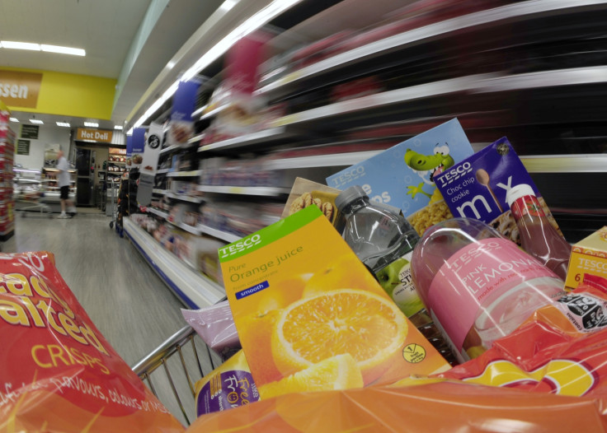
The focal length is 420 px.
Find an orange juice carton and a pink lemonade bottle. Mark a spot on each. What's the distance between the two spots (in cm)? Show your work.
Orange juice carton: pixel (316, 313), depth ≈ 35.9 cm
Pink lemonade bottle: pixel (477, 284), depth ≈ 33.1 cm
Difference in the image plane ≈ 12.8 cm
Depth difference = 35.9 − 33.1 = 2.8 cm
Total distance = √(difference in the image plane² + depth difference²) = √(12.8² + 2.8²) = 13.1 cm
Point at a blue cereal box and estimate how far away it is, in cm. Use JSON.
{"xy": [411, 173], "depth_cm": 57.1}
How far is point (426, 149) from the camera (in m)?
0.56
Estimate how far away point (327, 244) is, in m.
0.39
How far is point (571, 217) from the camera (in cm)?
60.4
